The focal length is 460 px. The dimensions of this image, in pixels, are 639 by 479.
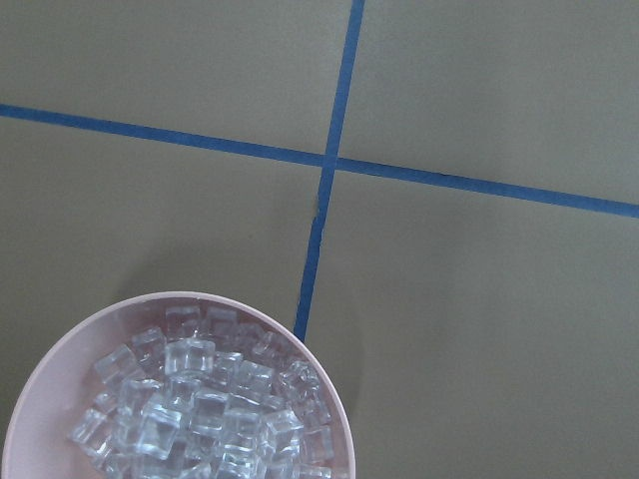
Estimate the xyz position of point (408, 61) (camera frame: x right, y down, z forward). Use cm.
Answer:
(7.1, -14.2, 37.1)

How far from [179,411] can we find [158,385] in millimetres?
26

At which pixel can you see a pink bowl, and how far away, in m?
[180, 295], 0.265 m

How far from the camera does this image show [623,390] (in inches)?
13.66

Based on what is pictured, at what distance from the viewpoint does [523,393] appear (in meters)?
0.349

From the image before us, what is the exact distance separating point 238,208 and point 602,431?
0.326 metres

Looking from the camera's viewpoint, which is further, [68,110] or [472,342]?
[68,110]

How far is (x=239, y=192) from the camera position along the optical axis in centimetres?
36.8

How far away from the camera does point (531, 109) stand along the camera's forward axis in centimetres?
36.4

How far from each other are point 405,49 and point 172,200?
22.3cm

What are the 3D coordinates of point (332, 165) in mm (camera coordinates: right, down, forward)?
(10, -58, 367)

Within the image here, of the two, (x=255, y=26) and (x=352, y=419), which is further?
(x=255, y=26)

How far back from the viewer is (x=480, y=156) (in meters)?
0.363

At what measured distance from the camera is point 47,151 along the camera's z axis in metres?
0.376

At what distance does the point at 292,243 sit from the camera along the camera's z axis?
36.3 cm

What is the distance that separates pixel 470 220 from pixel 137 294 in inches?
10.56

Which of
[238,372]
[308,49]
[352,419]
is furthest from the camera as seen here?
[308,49]

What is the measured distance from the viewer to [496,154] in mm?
362
